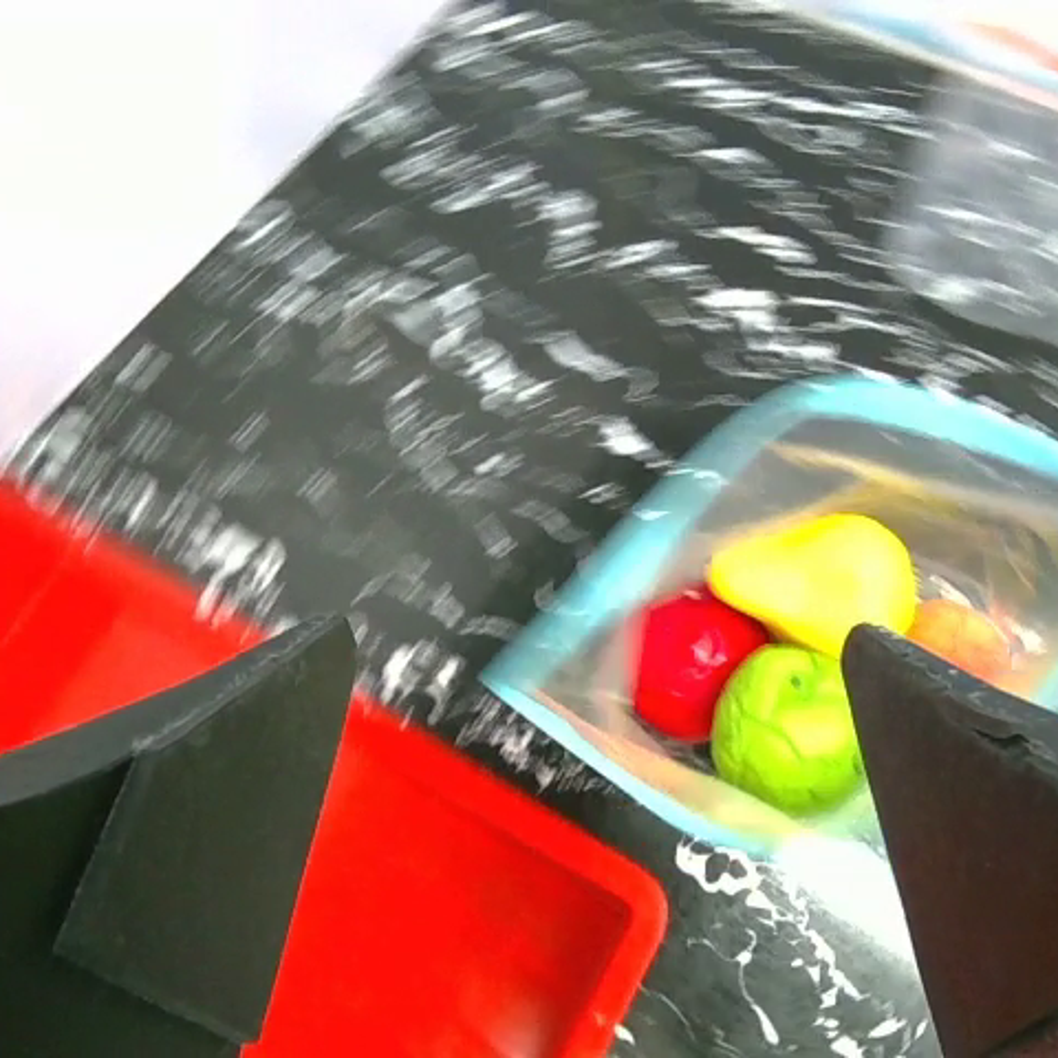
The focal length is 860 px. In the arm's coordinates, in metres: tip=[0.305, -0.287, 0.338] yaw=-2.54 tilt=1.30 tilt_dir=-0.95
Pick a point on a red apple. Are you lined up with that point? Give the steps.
Red apple: pixel (697, 638)
Going straight down, the gripper lands at: (647, 837)
Error right in the image: about 0.026 m
Error up in the image: about 0.079 m
Image right, in the arm's axes = (cos(yaw), sin(yaw)) = (cos(-2.54), sin(-2.54)) = (-0.824, -0.566)
Image up, in the arm's axes = (-sin(yaw), cos(yaw)) = (0.566, -0.824)
Move = error right * image right + error up * image up = 0.026 * (-0.824, -0.566) + 0.079 * (0.566, -0.824) = (0.023, -0.080) m
Target = tip + move = (0.305, -0.287) + (0.023, -0.080) = (0.328, -0.367) m
Length of the move = sqrt(0.023^2 + (-0.080)^2) = 0.083 m
Lined up (within 0.02 m)? 0.083 >= 0.02, so no
